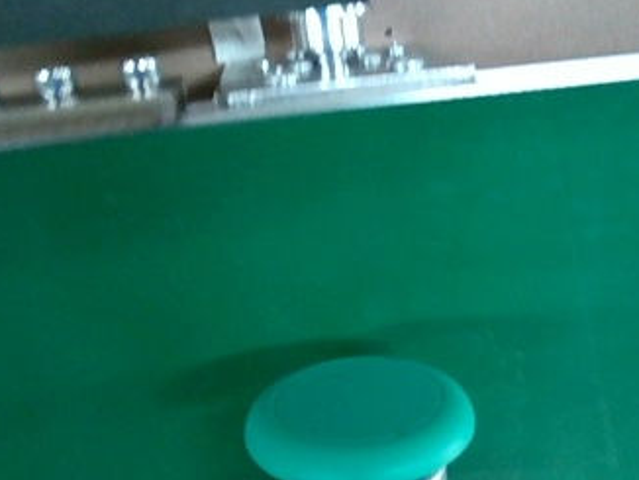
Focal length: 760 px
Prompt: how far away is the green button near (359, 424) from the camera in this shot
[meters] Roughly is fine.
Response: Approx. 0.13 m

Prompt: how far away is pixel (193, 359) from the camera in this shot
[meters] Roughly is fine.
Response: Approx. 0.16 m

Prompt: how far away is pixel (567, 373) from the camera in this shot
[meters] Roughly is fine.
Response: Approx. 0.16 m

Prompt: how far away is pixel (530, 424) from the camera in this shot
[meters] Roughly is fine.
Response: Approx. 0.17 m

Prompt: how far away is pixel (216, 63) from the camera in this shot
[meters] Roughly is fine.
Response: Approx. 0.20 m

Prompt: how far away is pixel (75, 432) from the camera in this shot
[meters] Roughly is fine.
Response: Approx. 0.16 m

